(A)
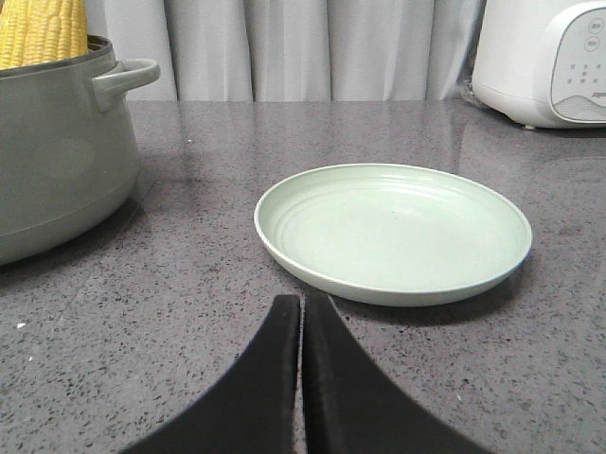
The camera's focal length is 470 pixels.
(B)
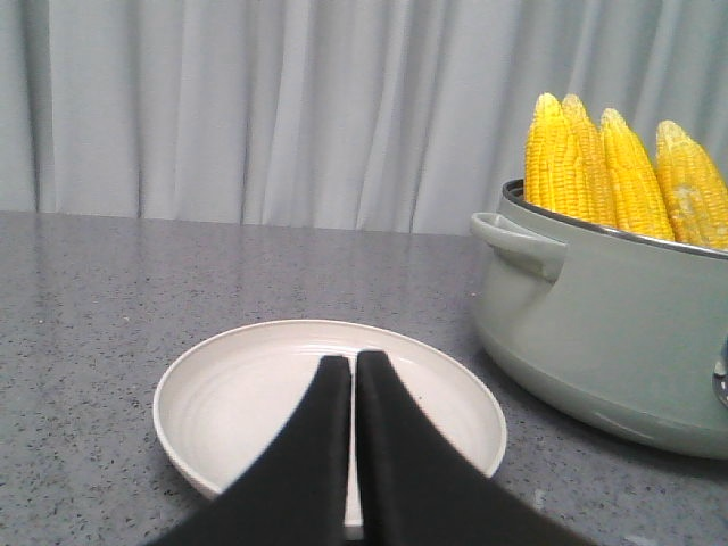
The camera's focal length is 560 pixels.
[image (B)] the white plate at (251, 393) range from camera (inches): 13.9
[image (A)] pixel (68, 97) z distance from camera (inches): 12.3
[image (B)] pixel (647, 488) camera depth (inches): 12.6
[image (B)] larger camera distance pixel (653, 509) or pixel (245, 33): pixel (245, 33)
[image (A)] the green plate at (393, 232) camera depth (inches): 14.4
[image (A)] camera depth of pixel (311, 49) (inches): 29.0
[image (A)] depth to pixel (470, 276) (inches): 12.2
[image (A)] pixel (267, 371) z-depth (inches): 3.2
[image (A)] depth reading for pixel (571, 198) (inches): 17.2
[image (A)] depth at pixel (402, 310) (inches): 11.5
